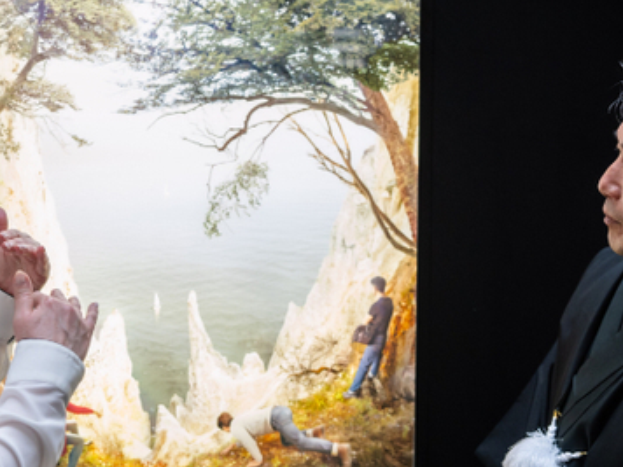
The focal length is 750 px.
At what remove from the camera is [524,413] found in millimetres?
1672

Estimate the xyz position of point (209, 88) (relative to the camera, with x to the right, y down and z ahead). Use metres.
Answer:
(-0.27, -0.37, 1.94)

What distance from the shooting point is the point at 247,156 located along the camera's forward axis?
78.0 inches

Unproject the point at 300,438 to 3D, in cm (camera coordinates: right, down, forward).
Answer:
(-3, 56, 203)

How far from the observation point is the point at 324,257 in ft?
6.65

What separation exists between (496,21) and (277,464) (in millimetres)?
1353

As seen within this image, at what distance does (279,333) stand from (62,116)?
0.80m

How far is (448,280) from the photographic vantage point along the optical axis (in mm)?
2159

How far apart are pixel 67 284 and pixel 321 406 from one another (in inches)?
29.6

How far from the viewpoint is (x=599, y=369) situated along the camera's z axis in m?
1.42

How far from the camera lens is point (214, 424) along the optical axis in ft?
6.52

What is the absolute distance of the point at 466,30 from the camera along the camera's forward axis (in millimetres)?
2114

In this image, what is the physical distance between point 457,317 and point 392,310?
0.71ft

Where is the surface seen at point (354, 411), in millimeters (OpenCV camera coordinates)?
(116, 489, 2059)

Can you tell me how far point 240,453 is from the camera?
201 cm

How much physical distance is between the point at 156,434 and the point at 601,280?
116cm

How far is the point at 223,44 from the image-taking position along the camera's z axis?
1.94 m

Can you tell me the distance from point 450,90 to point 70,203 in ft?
3.51
